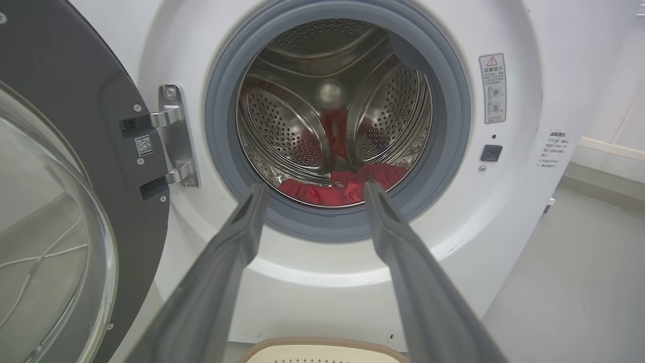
### Estimate the distance between the camera and point column 587, row 298. Reply in plain English.
Point column 587, row 298 is at a depth of 26.5 inches.

### Estimate the distance between the camera and point column 547, row 47. Reply in plain English.
Point column 547, row 47 is at a depth of 9.7 inches.

### Estimate the distance between the camera and point column 474, row 51. Reply in plain English.
Point column 474, row 51 is at a depth of 10.7 inches.

### Estimate the distance between the camera and point column 119, row 206. Reply in plain English.
Point column 119, row 206 is at a depth of 10.2 inches.

### Estimate the distance between the camera and point column 442, row 139. Reply in plain English.
Point column 442, row 139 is at a depth of 13.0 inches.

### Estimate the distance between the camera and point column 216, row 101. Reply in plain English.
Point column 216, row 101 is at a depth of 12.1 inches.

### Can you estimate how far point column 442, row 139 is from point column 547, row 47? Reply in plain English.
Between point column 547, row 47 and point column 442, row 139, the distance is 5.6 inches.

